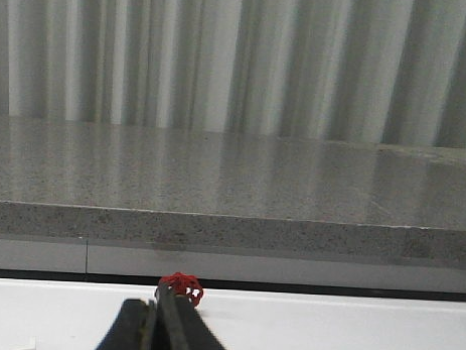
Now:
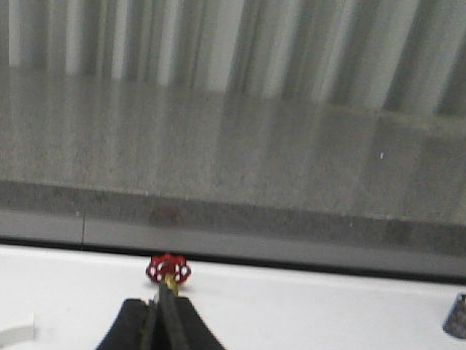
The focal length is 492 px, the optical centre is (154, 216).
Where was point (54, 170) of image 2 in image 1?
[55, 195]
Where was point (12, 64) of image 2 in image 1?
[12, 113]
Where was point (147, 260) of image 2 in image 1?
[155, 286]
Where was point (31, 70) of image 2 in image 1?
[31, 117]
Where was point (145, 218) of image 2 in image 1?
[151, 239]
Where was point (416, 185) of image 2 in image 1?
[429, 201]
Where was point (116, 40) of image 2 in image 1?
[114, 85]
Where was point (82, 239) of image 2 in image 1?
[85, 270]
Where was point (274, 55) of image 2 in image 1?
[270, 93]
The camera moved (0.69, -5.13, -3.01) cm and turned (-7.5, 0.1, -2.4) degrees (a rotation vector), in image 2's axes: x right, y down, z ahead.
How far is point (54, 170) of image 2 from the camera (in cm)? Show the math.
Match in image 1: (55, 195)
Lens distortion: small
Corrected for the turn = (55, 195) rotated by (7.5, -0.1, 2.4) degrees = (55, 125)
Parallax in y = 125 - 170 = -45 px
Pixels from centre = 125 - 216 = -91 px
Depth = (focal length * move down - pixels from centre * move ahead) / parallax = (492 * (-5.13) - (-91) * (-3.01)) / (-45) = (-2523.96 - 273.91) / (-45) = -2797.87 / (-45) = 62.2 cm
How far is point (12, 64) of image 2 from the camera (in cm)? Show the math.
Match in image 1: (12, 113)
Lens distortion: small
Corrected for the turn = (12, 113) rotated by (7.5, -0.1, 2.4) degrees = (12, 37)
Parallax in y = 37 - 64 = -27 px
Pixels from centre = 37 - 216 = -179 px
Depth = (focal length * move down - pixels from centre * move ahead) / parallax = (492 * (-5.13) - (-179) * (-3.01)) / (-27) = (-2523.96 - 538.79) / (-27) = -3062.75 / (-27) = 113.4 cm
